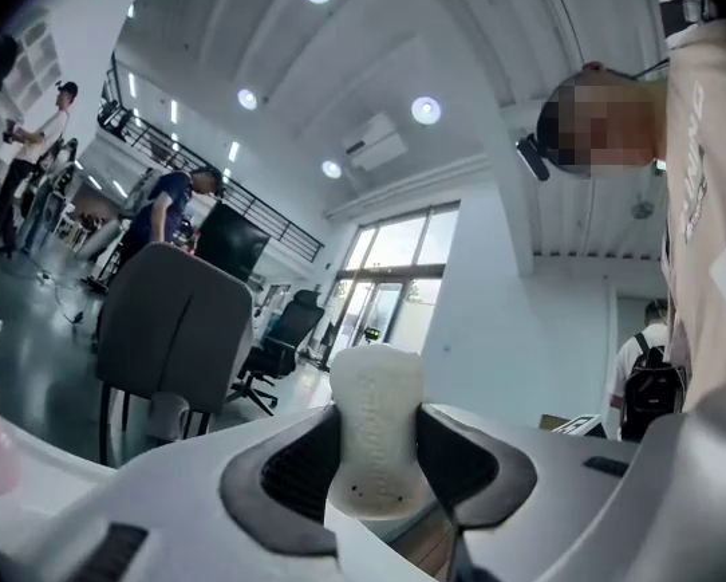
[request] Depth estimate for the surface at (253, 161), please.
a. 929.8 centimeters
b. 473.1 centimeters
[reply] b
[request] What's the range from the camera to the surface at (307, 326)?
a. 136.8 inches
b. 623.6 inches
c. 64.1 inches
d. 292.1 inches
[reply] c
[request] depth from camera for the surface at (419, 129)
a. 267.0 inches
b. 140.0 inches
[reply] b
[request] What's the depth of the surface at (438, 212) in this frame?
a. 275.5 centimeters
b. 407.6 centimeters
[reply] b
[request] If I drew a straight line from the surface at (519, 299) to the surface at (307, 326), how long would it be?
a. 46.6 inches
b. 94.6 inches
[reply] b
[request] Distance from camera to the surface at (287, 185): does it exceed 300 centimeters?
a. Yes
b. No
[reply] a
